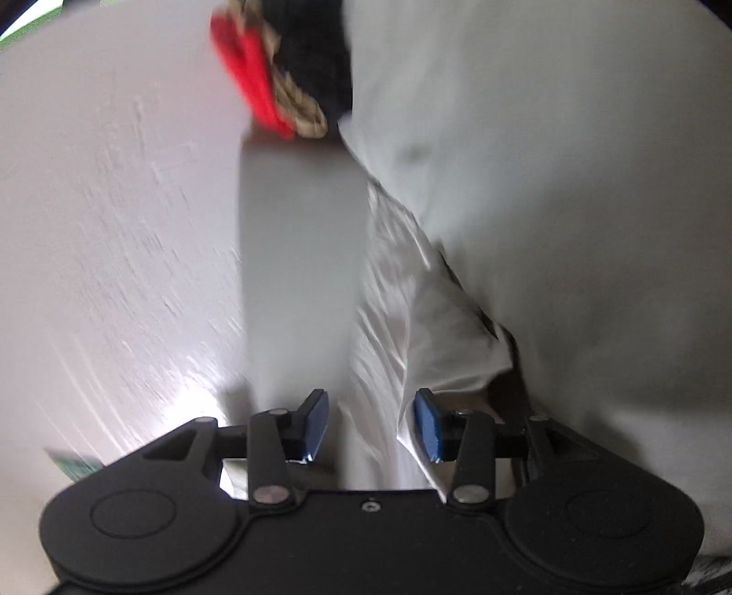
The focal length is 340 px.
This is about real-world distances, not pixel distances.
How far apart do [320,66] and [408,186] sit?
171 millimetres

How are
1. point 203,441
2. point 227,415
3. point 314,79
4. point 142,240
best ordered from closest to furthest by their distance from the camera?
1. point 203,441
2. point 314,79
3. point 142,240
4. point 227,415

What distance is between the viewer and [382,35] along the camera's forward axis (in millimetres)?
158

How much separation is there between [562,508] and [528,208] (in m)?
0.090

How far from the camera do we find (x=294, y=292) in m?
0.600

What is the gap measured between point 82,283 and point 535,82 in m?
0.933

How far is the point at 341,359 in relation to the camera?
67.0 centimetres

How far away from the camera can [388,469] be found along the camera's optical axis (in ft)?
1.361

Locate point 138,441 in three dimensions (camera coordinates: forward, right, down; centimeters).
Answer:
(103.2, -92.3, 48.6)

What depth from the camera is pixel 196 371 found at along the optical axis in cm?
86.7

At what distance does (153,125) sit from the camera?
462mm

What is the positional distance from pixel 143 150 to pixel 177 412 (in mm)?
819

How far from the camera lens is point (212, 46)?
1.316 ft

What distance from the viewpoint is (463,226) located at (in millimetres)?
158

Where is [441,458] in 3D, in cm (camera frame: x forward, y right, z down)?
(9.4, 1.9, 4.2)

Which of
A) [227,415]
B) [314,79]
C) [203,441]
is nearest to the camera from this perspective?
[203,441]

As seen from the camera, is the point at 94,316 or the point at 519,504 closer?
the point at 519,504

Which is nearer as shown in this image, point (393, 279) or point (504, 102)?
point (504, 102)

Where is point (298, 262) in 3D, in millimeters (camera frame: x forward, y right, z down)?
(564, -130, -93)

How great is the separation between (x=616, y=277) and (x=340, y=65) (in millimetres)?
297

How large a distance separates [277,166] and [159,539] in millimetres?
521

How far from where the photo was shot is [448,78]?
11.6 centimetres

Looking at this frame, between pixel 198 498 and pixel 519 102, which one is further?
pixel 519 102
